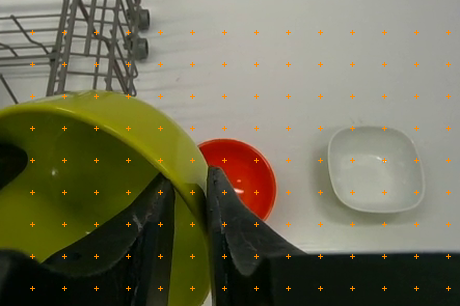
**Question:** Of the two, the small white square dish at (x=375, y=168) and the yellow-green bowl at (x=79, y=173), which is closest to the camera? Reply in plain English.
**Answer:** The yellow-green bowl, I think.

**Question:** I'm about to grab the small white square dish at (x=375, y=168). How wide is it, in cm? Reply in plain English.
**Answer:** 10.1 cm wide.

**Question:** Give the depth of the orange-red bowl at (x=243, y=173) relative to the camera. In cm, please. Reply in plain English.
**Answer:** Somewhere near 47.3 cm.

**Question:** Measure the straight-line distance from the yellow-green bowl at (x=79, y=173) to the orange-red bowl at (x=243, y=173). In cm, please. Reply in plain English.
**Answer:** It's about 28.5 cm.

